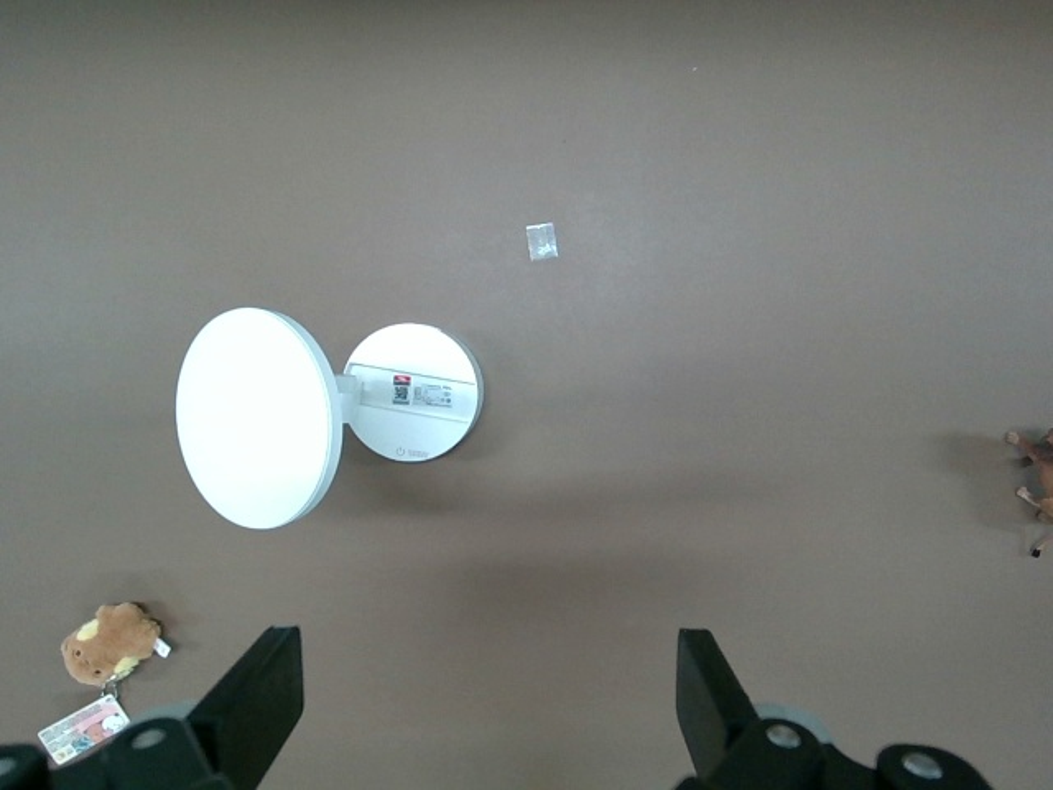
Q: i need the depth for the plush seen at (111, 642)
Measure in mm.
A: 577
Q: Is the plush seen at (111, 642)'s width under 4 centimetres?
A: No
